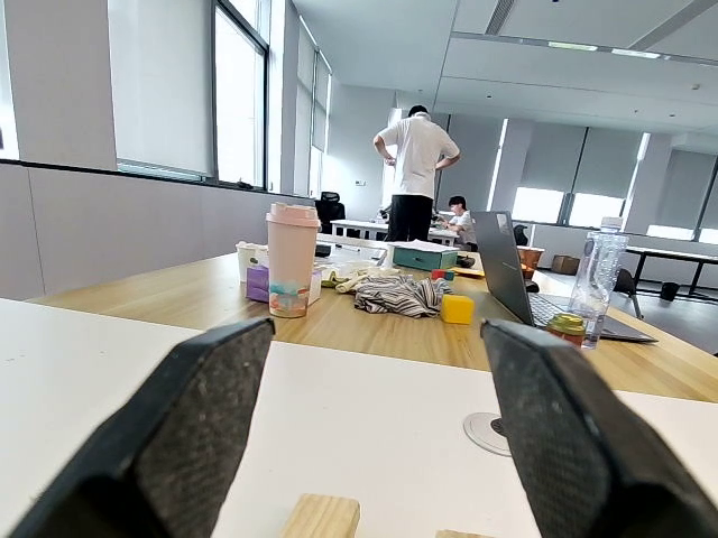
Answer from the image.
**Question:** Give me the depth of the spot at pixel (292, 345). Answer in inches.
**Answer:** 15.5

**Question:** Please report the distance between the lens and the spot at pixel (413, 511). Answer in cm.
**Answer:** 20.6

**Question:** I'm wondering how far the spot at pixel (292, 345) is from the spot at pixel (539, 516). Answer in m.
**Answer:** 0.349

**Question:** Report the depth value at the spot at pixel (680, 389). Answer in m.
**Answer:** 0.425

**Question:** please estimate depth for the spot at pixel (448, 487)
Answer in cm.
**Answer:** 22.7

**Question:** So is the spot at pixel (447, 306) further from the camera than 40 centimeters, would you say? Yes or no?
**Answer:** yes

